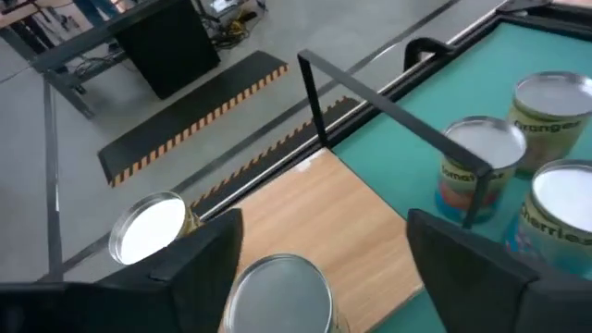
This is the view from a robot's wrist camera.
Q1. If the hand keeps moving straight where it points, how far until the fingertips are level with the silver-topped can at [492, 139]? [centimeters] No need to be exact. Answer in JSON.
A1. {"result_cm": 17}

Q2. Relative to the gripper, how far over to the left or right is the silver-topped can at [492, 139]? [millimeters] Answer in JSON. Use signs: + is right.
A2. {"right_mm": 164}

